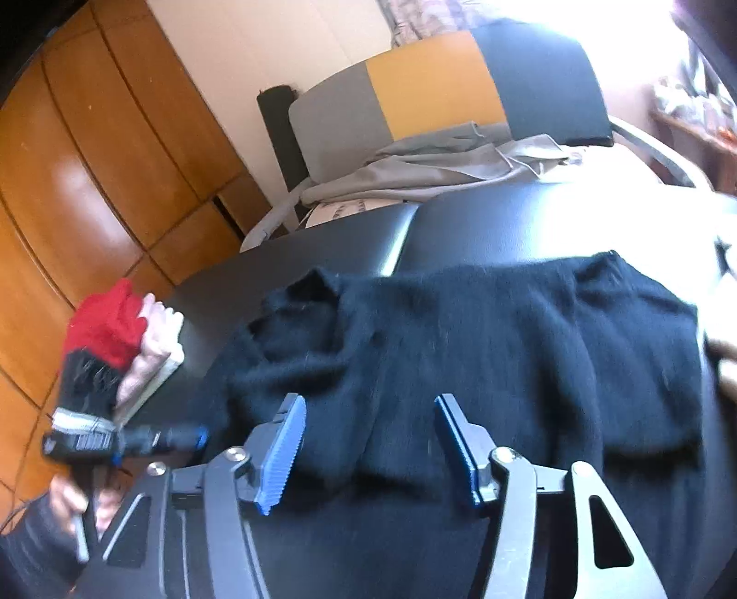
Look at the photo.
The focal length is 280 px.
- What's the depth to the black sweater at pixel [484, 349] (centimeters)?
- 17.2cm
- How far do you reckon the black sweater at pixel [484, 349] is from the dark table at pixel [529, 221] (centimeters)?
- 20.9cm
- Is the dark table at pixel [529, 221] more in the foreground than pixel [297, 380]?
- no
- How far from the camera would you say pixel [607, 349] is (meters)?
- 0.137m
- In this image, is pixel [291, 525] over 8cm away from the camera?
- yes
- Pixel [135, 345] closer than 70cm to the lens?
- yes
